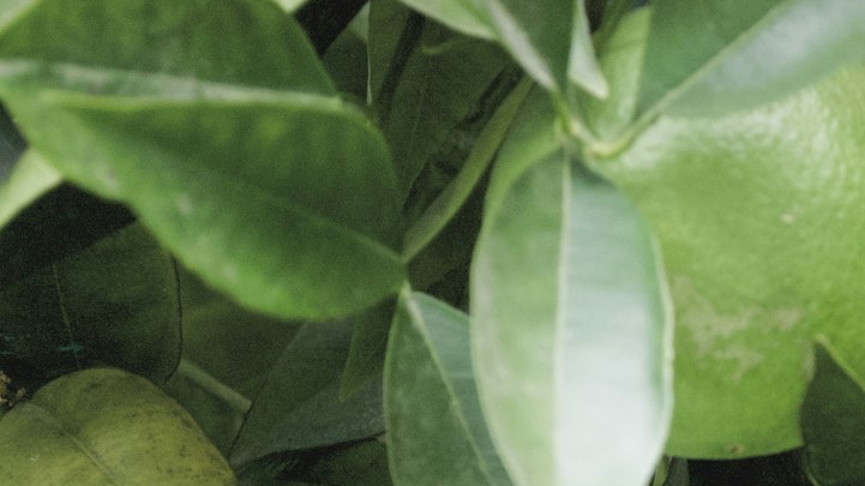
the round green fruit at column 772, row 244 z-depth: 40.6 cm
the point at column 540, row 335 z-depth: 34.9 cm
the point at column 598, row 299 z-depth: 35.5 cm
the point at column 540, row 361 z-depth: 34.6 cm
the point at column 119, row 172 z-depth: 34.0 cm
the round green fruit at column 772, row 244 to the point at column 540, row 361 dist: 7.2 cm
